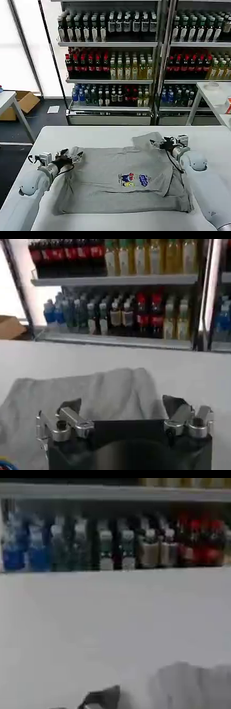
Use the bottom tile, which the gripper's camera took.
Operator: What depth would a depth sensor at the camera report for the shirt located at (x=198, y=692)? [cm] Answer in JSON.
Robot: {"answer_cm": 22.6}
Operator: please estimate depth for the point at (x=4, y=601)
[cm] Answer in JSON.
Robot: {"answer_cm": 33.7}
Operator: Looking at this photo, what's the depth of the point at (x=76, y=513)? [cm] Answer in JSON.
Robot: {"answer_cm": 125.4}
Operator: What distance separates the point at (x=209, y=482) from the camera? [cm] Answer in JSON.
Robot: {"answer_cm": 112.3}
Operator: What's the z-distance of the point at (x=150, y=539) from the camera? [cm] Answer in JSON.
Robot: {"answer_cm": 117.3}
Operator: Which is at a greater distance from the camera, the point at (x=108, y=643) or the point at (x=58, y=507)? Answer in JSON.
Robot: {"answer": "point at (x=58, y=507)"}
